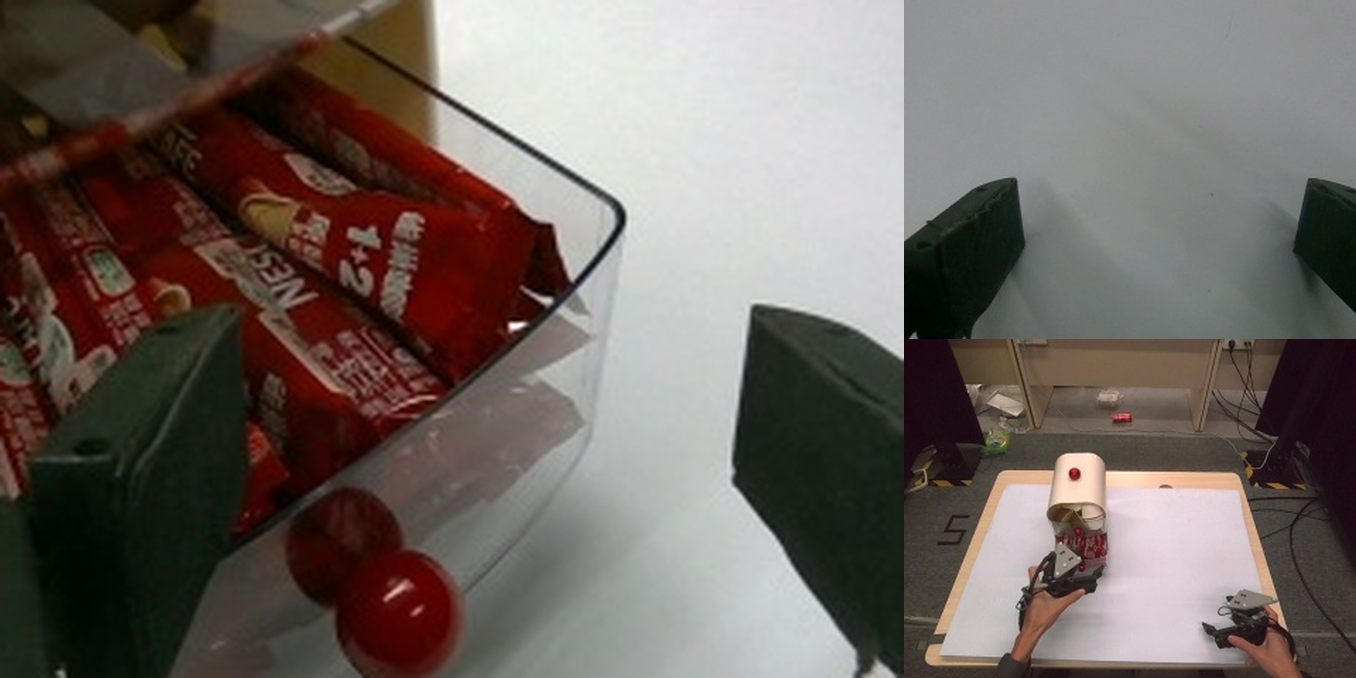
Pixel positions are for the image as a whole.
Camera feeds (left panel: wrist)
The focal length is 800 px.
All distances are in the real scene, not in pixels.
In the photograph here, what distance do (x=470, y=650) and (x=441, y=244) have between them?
8.4cm

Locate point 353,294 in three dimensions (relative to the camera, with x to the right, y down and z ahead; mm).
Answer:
(-17, -8, 136)

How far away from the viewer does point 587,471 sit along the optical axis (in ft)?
0.616

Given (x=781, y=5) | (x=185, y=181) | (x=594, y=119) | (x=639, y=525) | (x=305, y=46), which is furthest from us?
(x=781, y=5)

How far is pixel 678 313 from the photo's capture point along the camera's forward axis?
0.219 m

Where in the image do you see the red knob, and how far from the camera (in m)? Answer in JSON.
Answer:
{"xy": [397, 617], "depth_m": 0.105}

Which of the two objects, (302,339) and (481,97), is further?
(481,97)

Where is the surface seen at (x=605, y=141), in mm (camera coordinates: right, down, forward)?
(53, -68, 273)

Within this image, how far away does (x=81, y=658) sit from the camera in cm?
6.7

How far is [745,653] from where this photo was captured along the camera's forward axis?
6.26 inches

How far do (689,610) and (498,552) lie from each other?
0.040 meters

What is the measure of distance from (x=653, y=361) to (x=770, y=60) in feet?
0.534

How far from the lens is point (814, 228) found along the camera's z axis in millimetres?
239

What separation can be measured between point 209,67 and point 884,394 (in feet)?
0.301

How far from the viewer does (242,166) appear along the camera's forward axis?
0.146 m

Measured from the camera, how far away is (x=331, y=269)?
136 mm

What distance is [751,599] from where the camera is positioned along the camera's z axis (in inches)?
6.54

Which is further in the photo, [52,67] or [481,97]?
[481,97]
